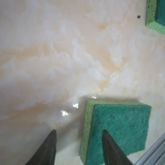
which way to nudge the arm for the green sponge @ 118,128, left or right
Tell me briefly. Right, I think.
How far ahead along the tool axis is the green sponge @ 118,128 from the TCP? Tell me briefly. About 23 mm, forward only.
